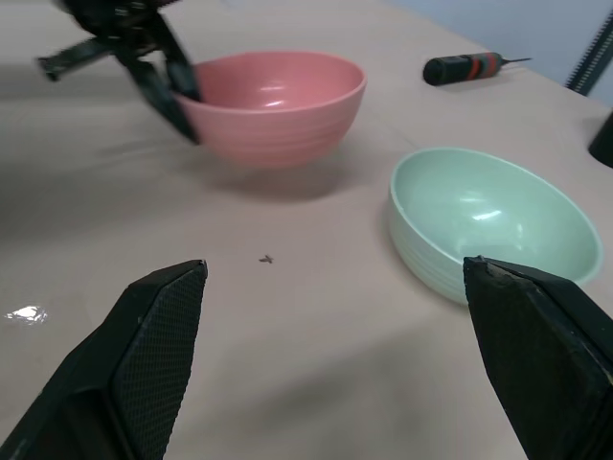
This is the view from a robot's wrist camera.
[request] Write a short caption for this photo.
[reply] Two bowls and robot grippers at a table
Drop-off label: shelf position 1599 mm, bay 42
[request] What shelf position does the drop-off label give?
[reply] The label gives a shelf position of 1599 mm.
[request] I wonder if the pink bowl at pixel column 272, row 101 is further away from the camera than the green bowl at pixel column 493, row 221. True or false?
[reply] True
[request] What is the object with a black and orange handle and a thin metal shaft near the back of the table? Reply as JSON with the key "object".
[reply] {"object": "screwdriver"}
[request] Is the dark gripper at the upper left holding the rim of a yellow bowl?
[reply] No, the bowl at that gripper is pink.
